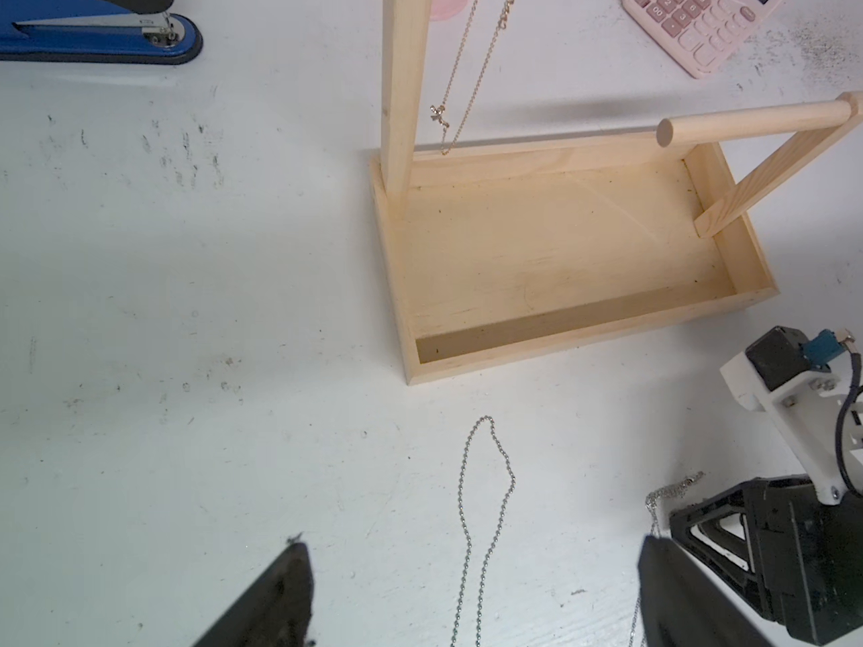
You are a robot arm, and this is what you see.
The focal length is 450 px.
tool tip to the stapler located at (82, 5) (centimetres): 41.1
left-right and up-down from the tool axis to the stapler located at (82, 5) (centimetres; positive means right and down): -26.6, -12.0
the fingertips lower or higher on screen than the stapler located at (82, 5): lower
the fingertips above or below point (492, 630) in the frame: above
